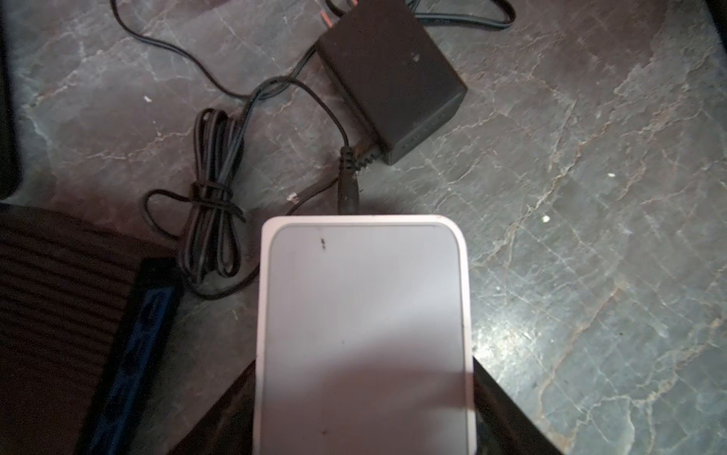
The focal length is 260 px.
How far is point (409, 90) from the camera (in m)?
0.092
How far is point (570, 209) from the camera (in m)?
0.116
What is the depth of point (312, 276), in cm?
8.6
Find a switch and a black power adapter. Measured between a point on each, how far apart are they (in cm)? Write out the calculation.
Switch: pixel (362, 335), depth ≈ 8.4 cm
Black power adapter: pixel (393, 74), depth ≈ 9.2 cm
Offset across the image ≈ 8.5 cm
Depth offset = 9.2 - 8.4 = 0.8 cm
Distance = √(offset across the image² + depth offset²) = √(8.5² + 0.8²) = 8.5 cm
